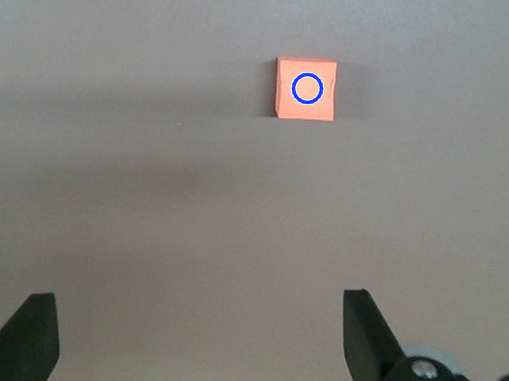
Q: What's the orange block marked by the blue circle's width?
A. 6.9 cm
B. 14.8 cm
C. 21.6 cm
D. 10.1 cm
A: A
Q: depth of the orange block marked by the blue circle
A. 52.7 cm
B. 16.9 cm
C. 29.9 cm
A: A
